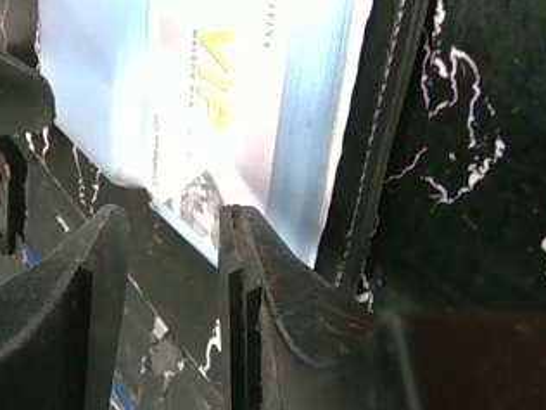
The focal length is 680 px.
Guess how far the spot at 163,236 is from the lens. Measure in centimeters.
23 centimeters
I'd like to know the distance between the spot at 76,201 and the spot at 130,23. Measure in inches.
4 inches
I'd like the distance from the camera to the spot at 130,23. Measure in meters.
0.19 meters
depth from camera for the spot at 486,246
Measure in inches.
5 inches
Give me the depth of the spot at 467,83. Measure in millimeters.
129 millimeters
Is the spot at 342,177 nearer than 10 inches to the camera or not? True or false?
true
